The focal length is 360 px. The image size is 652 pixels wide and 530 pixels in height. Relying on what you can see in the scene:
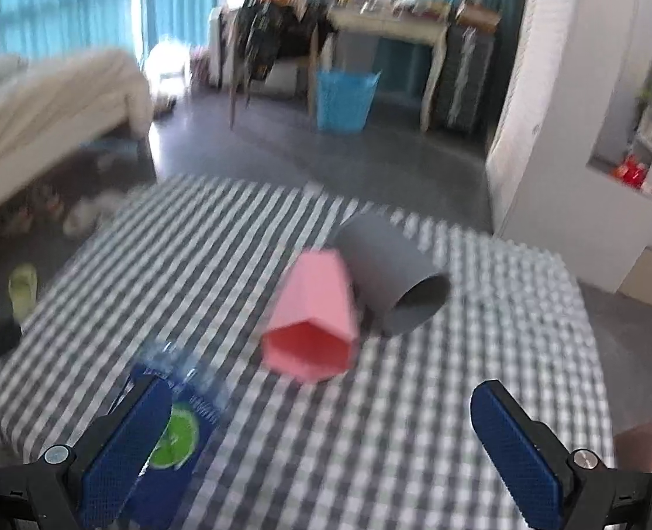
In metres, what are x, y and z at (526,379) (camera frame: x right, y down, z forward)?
(0.184, 0.104, 0.283)

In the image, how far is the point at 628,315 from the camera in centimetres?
107.8

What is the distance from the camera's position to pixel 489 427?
90 millimetres

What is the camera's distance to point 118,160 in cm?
158.9

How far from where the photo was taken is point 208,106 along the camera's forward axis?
2.219 meters

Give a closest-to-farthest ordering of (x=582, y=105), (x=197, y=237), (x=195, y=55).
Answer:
(x=197, y=237) → (x=582, y=105) → (x=195, y=55)

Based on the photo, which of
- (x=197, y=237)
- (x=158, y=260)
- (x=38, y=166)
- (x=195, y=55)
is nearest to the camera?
(x=158, y=260)

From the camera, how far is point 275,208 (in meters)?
0.437

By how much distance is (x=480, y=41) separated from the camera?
66.00 inches

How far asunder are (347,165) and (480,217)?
26.03 inches

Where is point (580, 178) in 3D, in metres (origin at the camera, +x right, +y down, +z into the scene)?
(0.843, -0.293, 0.958)

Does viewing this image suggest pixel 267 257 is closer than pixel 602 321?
Yes

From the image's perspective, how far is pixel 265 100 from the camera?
2.313 m

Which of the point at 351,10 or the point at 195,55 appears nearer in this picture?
the point at 351,10

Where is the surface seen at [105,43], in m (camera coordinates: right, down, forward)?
(-2.028, -2.078, 2.422)

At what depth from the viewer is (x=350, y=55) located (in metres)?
2.337

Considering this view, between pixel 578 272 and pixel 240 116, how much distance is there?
1.997m

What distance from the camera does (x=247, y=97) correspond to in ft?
7.561

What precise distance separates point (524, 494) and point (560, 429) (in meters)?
0.253

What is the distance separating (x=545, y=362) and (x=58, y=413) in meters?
0.441

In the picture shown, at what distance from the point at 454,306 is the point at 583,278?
1.224 m

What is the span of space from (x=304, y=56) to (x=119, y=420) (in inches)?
76.04

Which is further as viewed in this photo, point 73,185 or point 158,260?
point 73,185
